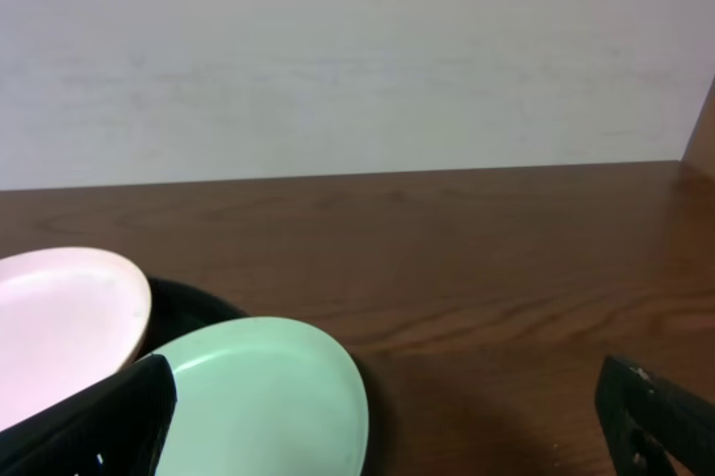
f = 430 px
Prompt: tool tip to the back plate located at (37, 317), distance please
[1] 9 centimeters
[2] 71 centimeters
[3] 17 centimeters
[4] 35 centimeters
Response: 4

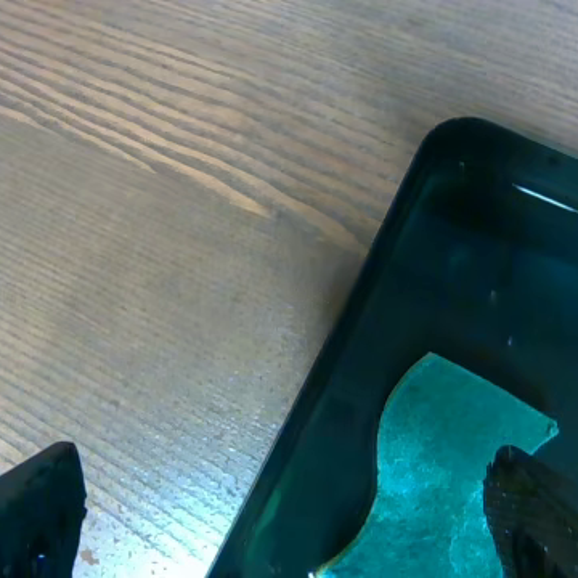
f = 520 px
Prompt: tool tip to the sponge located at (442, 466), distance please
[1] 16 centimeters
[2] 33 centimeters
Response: 1

